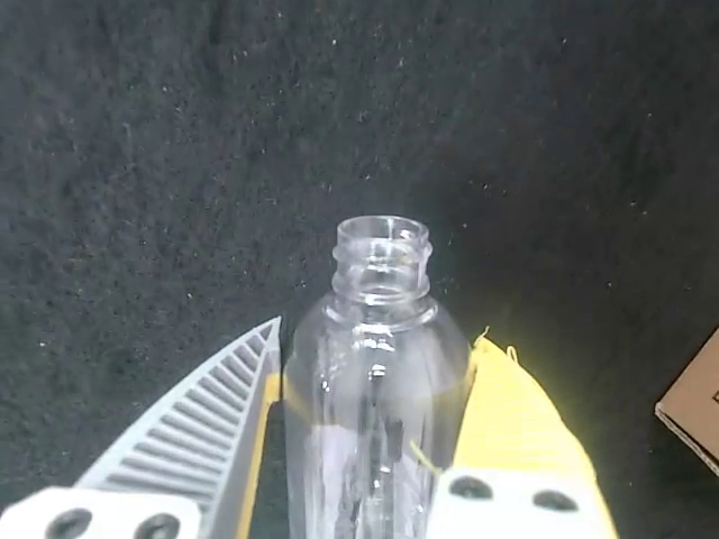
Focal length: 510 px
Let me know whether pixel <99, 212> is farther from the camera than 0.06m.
yes
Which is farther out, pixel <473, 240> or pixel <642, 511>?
pixel <642, 511>
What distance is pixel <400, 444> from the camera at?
0.107m
